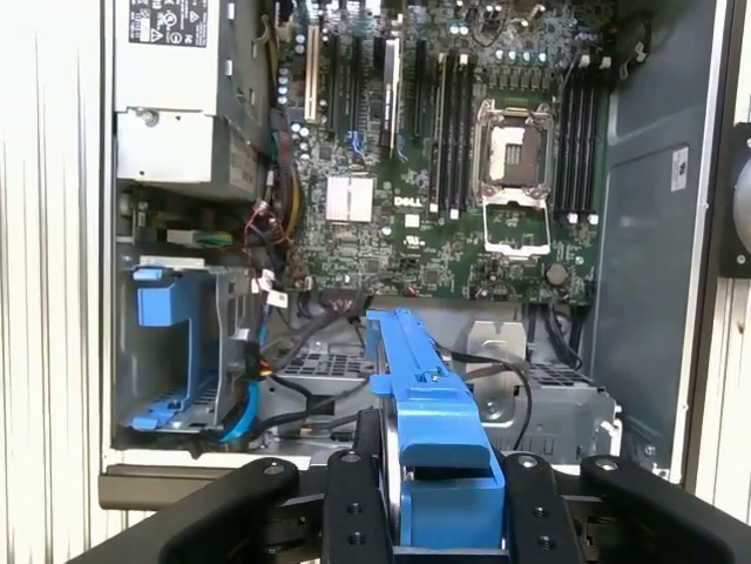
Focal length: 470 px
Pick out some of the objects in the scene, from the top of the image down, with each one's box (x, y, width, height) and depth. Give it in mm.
1. green motherboard: [277, 0, 336, 304], 452 mm
2. black memory slot: [326, 35, 15, 98], 442 mm
3. black memory slot: [349, 38, 14, 94], 448 mm
4. black memory slot: [413, 39, 14, 100], 445 mm
5. black memory slot: [439, 52, 19, 158], 451 mm
6. black memory slot: [428, 56, 19, 157], 455 mm
7. black memory slot: [454, 59, 21, 153], 454 mm
8. black memory slot: [563, 73, 18, 140], 458 mm
9. black memory slot: [580, 74, 18, 139], 461 mm
10. black memory slot: [569, 74, 18, 138], 456 mm
11. black memory slot: [555, 76, 19, 138], 458 mm
12. black cable: [543, 302, 41, 68], 490 mm
13. blue cable: [221, 306, 49, 137], 329 mm
14. black cable: [446, 349, 87, 101], 377 mm
15. black cable: [304, 414, 54, 17], 380 mm

